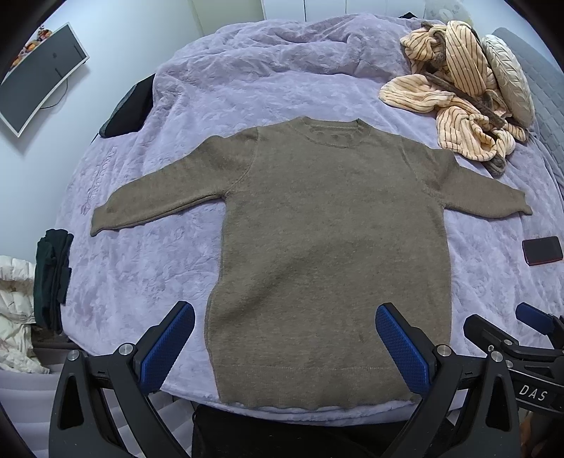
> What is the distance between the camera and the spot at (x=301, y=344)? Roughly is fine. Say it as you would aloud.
two hundred seventy-eight millimetres
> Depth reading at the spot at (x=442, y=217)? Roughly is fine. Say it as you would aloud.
three hundred twenty-three millimetres
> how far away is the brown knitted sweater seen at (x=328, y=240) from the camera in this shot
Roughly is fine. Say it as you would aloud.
three hundred forty-one millimetres
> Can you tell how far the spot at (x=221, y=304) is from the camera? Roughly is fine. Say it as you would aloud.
three hundred nine millimetres
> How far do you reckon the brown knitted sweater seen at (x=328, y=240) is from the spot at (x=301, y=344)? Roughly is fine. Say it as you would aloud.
one hundred sixty-four millimetres
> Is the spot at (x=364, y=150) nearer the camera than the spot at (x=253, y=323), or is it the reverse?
the spot at (x=253, y=323)
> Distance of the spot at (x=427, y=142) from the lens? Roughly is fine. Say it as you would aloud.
four hundred seventeen millimetres
